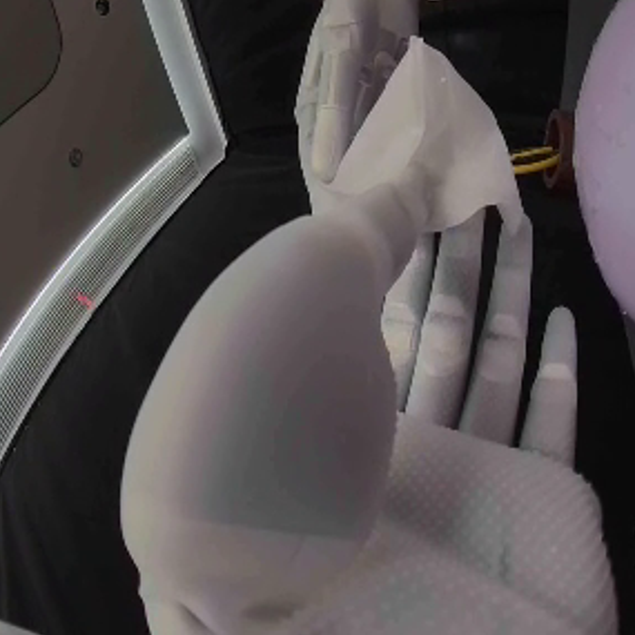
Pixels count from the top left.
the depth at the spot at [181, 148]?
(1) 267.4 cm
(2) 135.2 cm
2
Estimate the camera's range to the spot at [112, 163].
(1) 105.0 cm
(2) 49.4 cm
1
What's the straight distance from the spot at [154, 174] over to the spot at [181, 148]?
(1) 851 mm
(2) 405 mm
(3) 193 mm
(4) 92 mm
3
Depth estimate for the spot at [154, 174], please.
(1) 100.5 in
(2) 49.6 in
2
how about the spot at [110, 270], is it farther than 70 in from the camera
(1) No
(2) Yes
1
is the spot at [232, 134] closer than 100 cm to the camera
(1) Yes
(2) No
2
